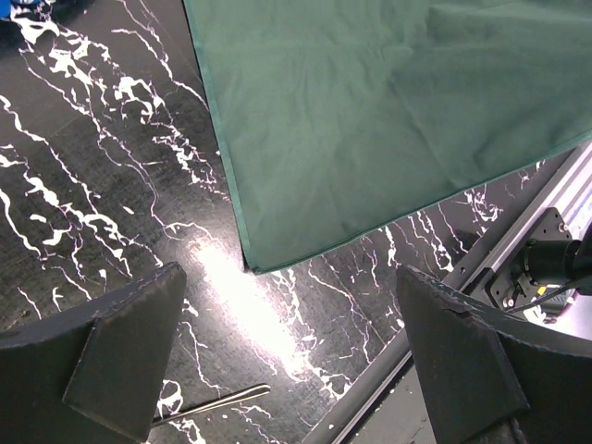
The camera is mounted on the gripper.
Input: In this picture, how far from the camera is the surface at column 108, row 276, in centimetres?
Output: Its depth is about 31.5 centimetres.
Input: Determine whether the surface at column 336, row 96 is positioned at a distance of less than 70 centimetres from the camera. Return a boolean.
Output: true
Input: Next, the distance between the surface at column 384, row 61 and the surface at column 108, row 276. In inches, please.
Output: I get 14.9 inches.
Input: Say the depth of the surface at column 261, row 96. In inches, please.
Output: 14.9 inches, roughly.
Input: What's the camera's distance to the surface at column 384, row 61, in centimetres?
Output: It's roughly 42.8 centimetres from the lens.
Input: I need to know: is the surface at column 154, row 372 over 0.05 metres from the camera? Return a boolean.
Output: true
